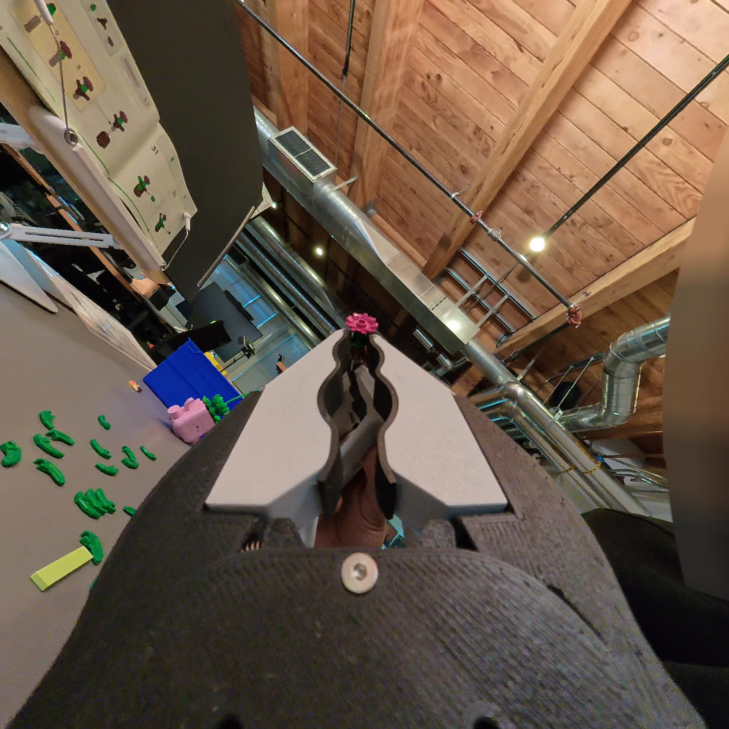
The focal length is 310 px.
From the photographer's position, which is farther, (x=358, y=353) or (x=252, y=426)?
(x=358, y=353)

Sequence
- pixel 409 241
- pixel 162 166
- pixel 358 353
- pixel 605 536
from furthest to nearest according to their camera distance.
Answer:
1. pixel 409 241
2. pixel 162 166
3. pixel 605 536
4. pixel 358 353

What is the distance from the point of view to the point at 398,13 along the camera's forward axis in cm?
214.5

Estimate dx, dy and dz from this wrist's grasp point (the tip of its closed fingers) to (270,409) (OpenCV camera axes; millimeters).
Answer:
(-27, 28, -64)

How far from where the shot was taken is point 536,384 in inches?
142.38

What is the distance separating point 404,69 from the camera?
101.32 inches

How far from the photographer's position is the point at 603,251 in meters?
2.387

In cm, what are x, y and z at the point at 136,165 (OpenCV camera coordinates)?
(-25.8, -22.6, 34.7)

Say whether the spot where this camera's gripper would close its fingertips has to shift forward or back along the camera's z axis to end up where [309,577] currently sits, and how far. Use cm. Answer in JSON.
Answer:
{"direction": "back", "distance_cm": 10.3}

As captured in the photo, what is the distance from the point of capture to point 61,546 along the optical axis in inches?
5.79

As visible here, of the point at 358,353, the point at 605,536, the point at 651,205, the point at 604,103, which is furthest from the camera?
the point at 651,205

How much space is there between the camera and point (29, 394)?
0.219 m

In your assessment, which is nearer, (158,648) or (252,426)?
(158,648)

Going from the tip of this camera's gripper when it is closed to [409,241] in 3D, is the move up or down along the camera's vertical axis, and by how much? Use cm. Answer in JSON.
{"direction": "up", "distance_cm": 154.0}

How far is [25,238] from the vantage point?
38.8 centimetres

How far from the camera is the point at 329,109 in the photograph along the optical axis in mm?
3439

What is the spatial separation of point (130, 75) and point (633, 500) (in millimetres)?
3715

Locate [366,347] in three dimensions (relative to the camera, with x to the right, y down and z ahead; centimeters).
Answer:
(0.1, -0.8, 13.9)

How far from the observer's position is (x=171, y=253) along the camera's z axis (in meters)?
0.466

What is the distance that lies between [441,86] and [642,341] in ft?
8.003

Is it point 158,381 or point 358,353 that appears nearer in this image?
point 358,353

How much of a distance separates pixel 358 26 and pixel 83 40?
357.3 centimetres

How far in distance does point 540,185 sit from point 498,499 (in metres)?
3.059

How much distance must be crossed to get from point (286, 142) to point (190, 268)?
339.5 centimetres

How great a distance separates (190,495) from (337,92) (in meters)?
3.337

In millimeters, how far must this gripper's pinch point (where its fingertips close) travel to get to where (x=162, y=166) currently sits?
411

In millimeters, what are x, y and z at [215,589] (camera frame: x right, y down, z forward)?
(-23, 35, 48)
